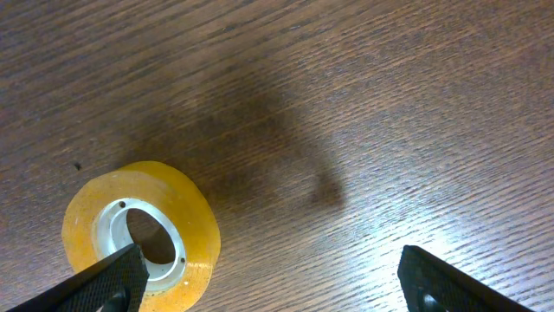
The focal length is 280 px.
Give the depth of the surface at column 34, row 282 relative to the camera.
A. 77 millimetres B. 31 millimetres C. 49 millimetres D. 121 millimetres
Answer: D
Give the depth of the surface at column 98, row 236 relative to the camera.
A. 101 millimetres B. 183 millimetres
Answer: A
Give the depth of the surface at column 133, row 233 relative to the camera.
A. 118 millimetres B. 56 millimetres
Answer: A
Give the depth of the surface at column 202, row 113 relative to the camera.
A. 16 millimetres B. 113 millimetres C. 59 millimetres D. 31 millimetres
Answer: B
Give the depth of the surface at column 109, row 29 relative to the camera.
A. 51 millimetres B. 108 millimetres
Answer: B
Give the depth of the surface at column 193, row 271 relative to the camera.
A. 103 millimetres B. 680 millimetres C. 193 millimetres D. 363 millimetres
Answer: A
